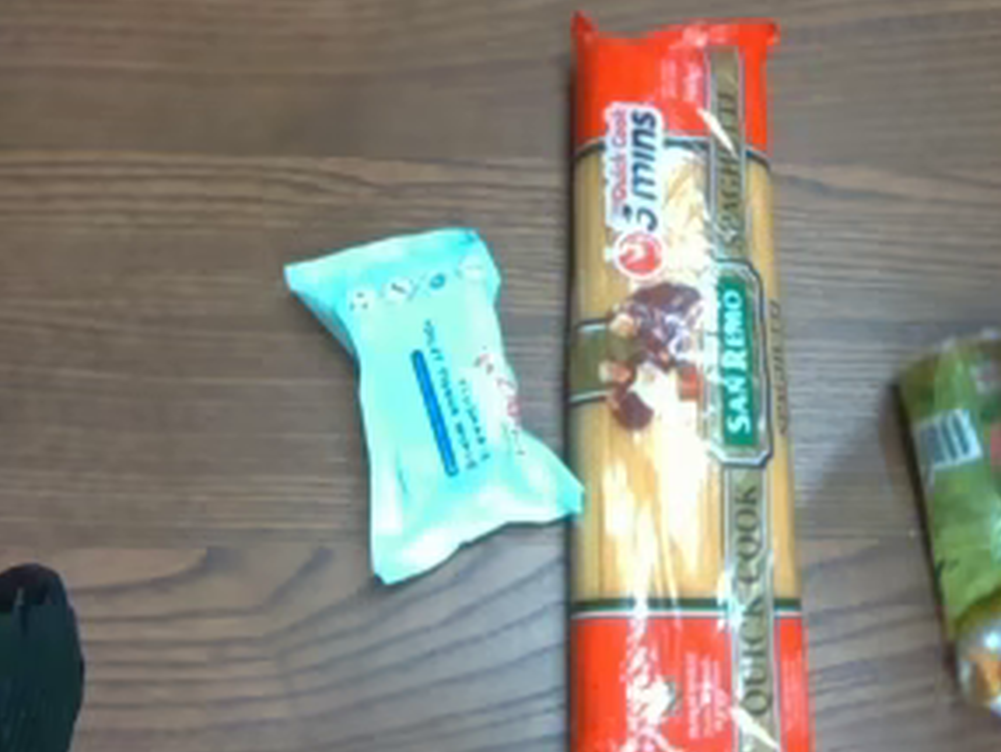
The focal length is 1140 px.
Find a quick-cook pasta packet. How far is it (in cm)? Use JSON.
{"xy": [691, 669], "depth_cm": 38.6}
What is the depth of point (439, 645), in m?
0.410
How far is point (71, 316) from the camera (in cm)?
44.1
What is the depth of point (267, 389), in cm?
43.9
